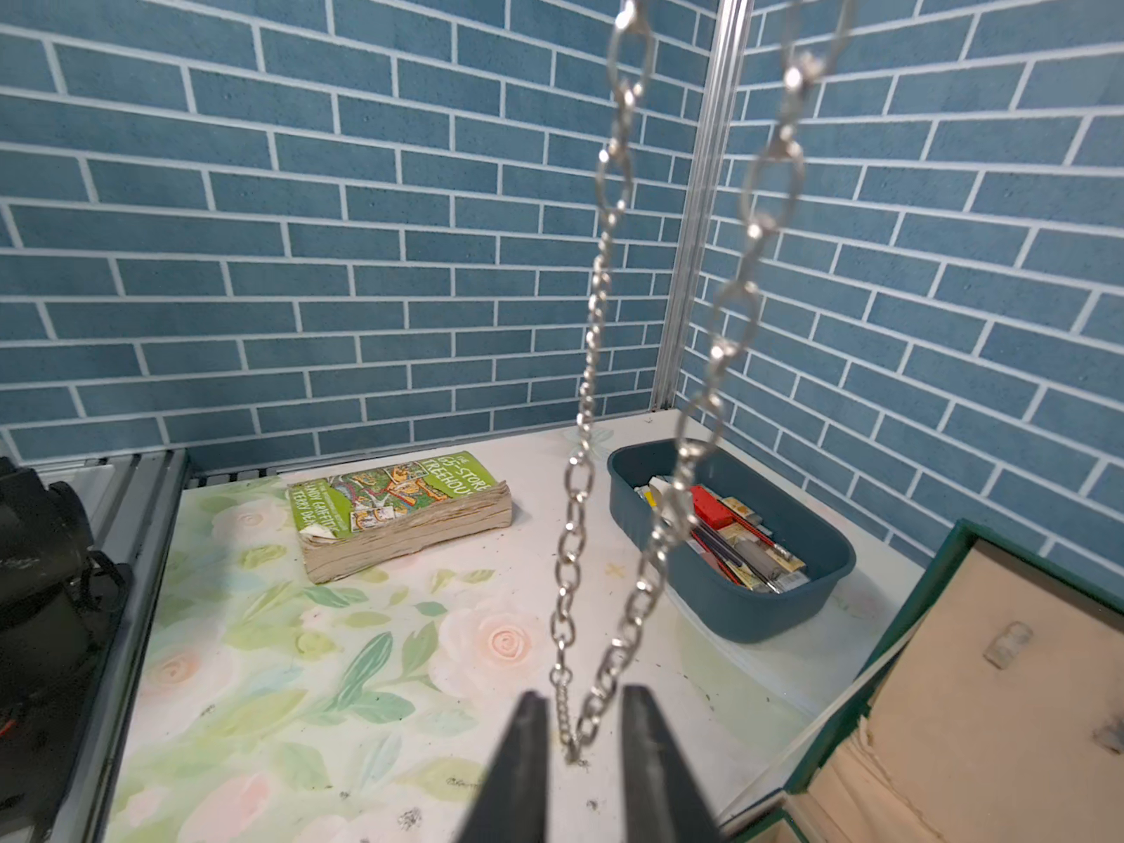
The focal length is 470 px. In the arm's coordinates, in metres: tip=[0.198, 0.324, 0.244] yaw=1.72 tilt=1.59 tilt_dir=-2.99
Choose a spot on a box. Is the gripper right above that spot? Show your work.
Box: at (1047, 718)
Spot straight below the gripper: below the image
Error right in the image: about 0.220 m
Error up in the image: about 0.076 m
Image right, in the arm's axes = (cos(yaw), sin(yaw)) = (cos(1.72), sin(1.72)) = (-0.149, 0.989)
Image up, in the arm's axes = (-sin(yaw), cos(yaw)) = (-0.989, -0.149)
Move = error right * image right + error up * image up = 0.220 * (-0.149, 0.989) + 0.076 * (-0.989, -0.149) = (-0.108, 0.206) m
Target = tip + move = (0.198, 0.324) + (-0.108, 0.206) = (0.090, 0.530) m
Length of the move = sqrt((-0.108)^2 + 0.206^2) = 0.233 m
Lined up (within 0.02 m)? 0.233 >= 0.02, so no
